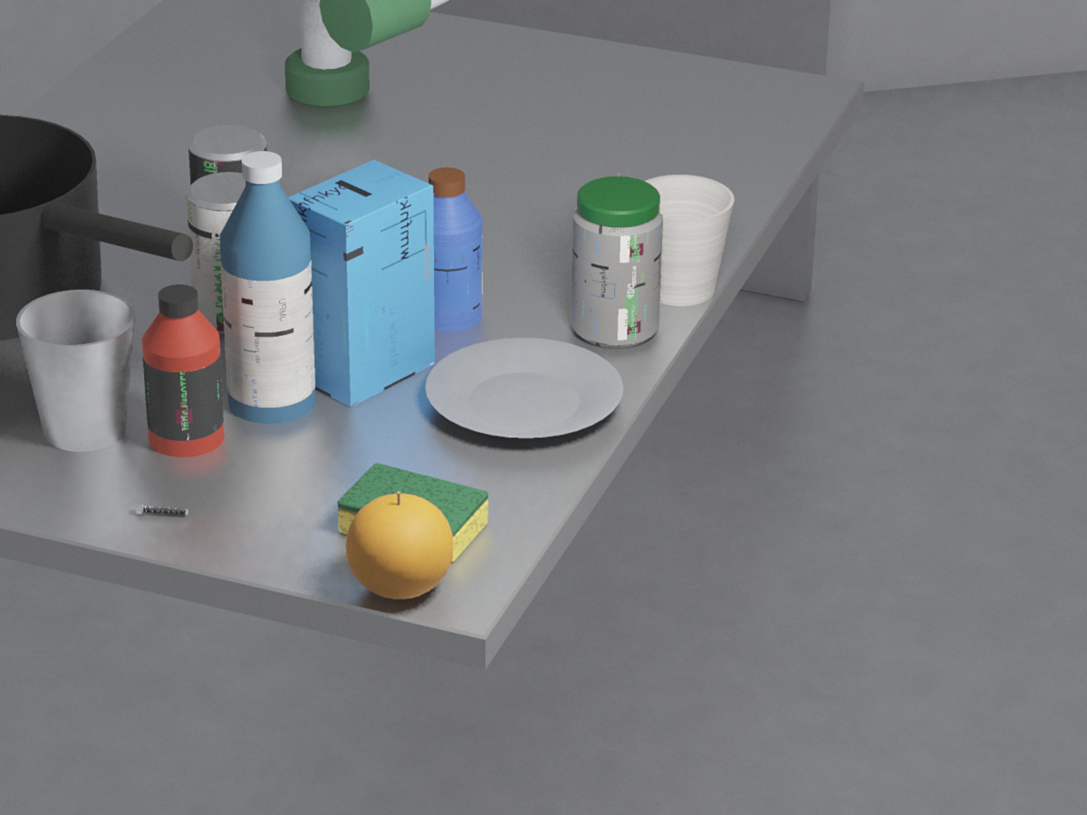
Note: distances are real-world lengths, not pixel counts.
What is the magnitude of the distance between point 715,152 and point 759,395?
56.15 inches

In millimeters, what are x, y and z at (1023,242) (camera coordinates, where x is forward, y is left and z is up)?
(4524, -754, 260)

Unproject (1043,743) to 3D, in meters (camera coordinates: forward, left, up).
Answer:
(3.417, -0.594, -0.399)

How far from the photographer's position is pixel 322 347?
2.29m

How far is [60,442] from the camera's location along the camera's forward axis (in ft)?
7.33

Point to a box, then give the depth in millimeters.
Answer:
(370, 279), 2258 millimeters

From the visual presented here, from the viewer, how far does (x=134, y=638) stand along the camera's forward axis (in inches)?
140.90

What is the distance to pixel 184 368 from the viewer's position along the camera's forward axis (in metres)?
2.19

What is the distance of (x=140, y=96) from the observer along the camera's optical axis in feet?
9.19

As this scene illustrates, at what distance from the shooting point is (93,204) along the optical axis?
2.41m

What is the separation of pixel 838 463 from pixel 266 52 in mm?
1333

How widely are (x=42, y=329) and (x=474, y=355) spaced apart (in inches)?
13.77

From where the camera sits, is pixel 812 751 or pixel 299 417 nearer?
pixel 299 417

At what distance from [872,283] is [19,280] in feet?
7.36

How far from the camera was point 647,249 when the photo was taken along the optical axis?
7.683ft

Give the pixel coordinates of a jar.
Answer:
(617,262)

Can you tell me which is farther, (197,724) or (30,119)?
(197,724)

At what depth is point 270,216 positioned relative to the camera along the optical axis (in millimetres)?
2198

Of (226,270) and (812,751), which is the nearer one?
(226,270)
